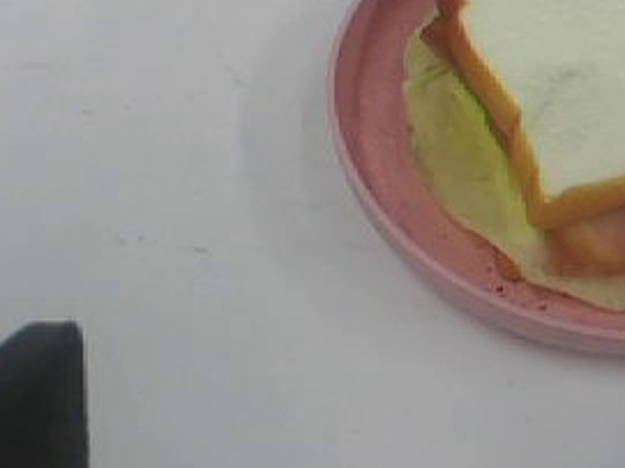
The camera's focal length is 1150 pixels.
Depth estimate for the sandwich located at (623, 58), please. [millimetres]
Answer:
The sandwich located at (623, 58) sits about 402 millimetres away.
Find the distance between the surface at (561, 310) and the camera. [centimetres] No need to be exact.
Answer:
Its depth is about 39 centimetres.
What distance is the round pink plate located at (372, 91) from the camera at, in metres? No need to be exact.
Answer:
The camera is 0.45 metres from the round pink plate located at (372, 91).
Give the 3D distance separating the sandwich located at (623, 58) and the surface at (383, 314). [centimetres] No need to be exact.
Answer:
Around 13 centimetres, point to point.
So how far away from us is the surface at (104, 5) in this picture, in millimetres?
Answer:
Depth: 498 millimetres.
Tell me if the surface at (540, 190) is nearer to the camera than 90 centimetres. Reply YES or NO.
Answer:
YES
